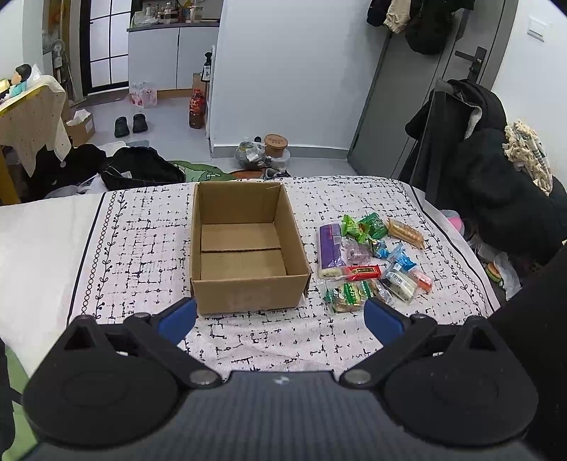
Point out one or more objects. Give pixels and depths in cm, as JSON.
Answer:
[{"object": "cardboard box", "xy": [245, 248], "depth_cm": 46.9}, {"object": "patterned cloth", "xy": [142, 248], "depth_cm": 43.2}]

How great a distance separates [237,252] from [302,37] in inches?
50.03

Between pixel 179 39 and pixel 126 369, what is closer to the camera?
pixel 126 369

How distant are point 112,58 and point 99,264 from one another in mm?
2951

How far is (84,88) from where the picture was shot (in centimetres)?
201.5

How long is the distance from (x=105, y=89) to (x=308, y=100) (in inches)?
97.02

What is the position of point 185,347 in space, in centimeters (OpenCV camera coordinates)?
(-13.0, 15.0, 32.0)

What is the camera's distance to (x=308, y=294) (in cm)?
42.4

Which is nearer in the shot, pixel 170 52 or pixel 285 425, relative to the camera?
pixel 285 425

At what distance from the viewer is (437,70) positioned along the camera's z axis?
0.90m

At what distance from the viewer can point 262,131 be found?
1.50 metres

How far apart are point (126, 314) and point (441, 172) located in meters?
0.74

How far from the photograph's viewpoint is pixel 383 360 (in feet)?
0.21

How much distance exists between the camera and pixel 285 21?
101.1cm

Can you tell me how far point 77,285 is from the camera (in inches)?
13.78

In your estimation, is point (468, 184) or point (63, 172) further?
point (63, 172)

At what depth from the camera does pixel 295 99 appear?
4.547 feet

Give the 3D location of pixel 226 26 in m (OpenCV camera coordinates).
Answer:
(-0.273, -1.048, 0.979)
